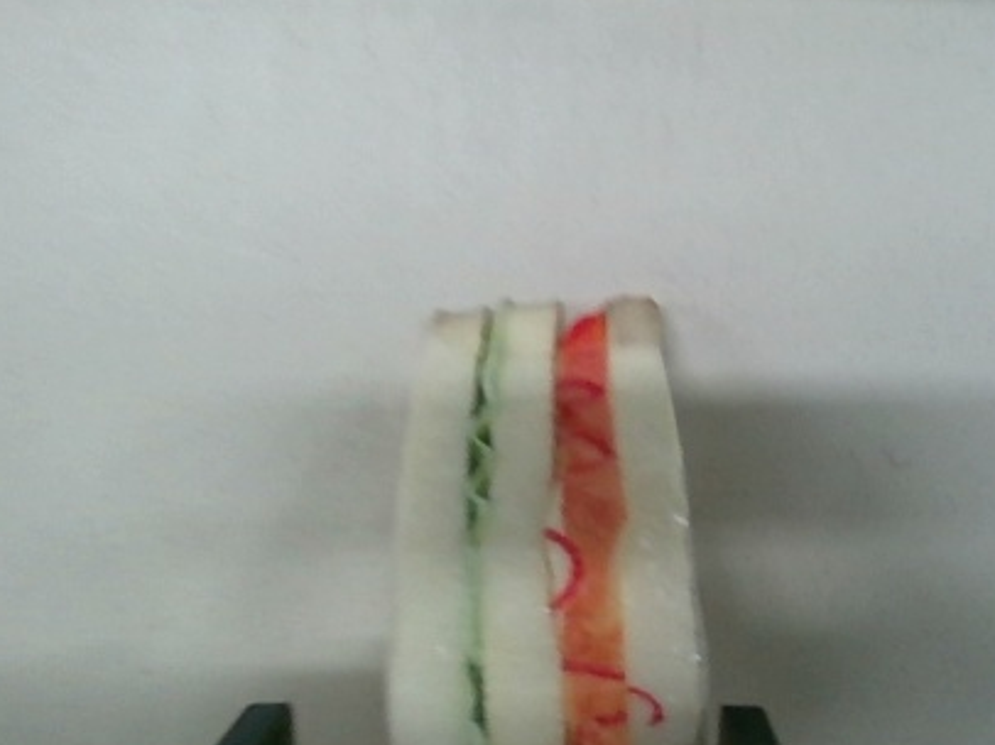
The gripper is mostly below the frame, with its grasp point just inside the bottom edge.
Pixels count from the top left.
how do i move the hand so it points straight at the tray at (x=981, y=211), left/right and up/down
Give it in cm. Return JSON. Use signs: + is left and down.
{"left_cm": -10, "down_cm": -9}
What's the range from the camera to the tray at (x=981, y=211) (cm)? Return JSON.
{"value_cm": 20}
